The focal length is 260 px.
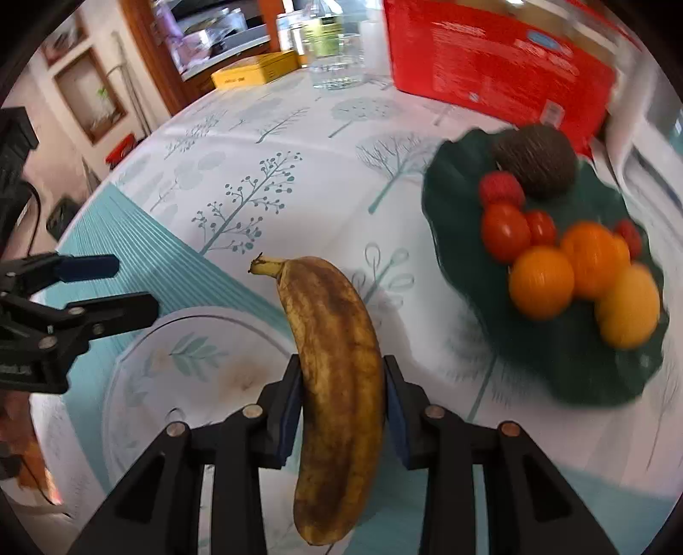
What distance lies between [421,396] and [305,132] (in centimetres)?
26.6

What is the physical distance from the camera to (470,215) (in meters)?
0.149

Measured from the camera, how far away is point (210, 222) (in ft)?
0.634

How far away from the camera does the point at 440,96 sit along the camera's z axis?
9.68 inches

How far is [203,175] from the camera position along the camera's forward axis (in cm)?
23.0

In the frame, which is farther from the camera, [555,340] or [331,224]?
[331,224]

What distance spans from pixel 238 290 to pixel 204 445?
0.112m

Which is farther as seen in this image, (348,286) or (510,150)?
(510,150)

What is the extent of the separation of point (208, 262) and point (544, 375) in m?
0.221

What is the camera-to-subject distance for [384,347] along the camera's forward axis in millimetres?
133

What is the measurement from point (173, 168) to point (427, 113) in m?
0.319

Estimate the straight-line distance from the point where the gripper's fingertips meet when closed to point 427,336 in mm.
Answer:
46

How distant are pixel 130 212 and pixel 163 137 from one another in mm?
220

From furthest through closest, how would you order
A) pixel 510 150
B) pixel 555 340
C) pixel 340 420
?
pixel 510 150 > pixel 555 340 > pixel 340 420

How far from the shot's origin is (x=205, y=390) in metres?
0.133

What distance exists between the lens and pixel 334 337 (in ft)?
0.339

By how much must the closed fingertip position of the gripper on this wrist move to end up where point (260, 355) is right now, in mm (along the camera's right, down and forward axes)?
(-47, -2, 10)

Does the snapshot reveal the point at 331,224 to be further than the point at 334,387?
Yes

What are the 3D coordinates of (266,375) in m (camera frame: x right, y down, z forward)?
(-0.041, 0.045, 0.134)

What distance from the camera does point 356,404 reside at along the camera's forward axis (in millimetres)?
91

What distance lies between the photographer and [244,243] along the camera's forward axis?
176 millimetres

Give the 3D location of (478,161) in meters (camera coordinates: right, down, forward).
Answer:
(0.109, -0.105, 0.168)

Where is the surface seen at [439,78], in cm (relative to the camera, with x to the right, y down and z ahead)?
(11.8, -26.1, 22.0)

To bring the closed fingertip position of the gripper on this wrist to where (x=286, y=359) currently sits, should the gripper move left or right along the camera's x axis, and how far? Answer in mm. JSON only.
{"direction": "left", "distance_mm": 31}

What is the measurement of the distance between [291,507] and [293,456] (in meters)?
0.031

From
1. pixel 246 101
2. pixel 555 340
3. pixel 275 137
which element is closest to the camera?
pixel 555 340

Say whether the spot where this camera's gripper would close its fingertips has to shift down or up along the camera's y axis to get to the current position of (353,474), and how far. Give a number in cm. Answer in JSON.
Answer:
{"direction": "down", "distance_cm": 3.1}
